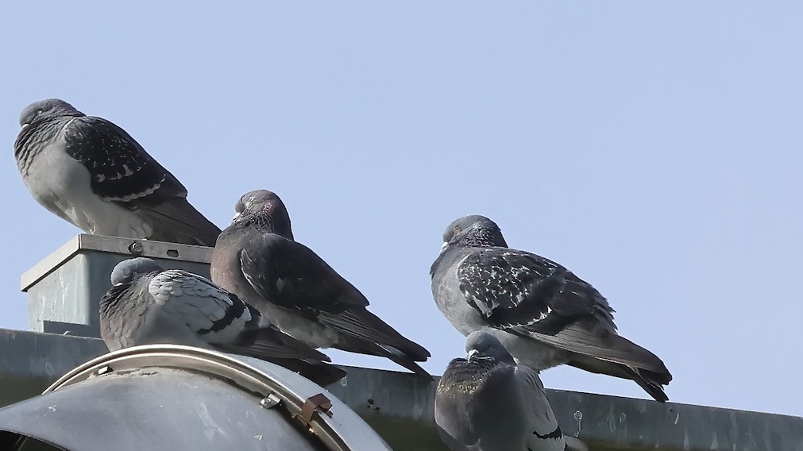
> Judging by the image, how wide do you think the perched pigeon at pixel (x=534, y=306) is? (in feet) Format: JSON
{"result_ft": 0.4}
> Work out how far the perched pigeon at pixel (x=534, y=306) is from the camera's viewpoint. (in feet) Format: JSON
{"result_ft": 8.1}
